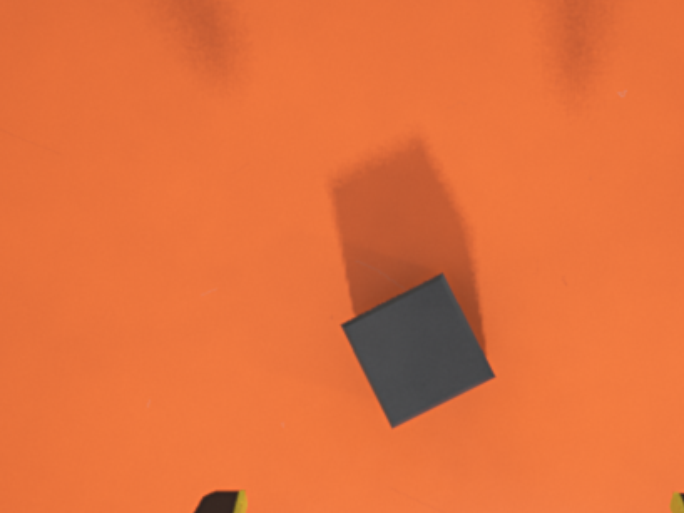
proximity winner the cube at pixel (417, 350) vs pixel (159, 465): The cube at pixel (417, 350)
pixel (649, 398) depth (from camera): 19.8 centimeters
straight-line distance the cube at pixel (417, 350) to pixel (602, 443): 7.0 centimeters
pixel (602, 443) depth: 20.0 centimeters
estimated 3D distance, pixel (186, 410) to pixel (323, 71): 11.5 centimeters
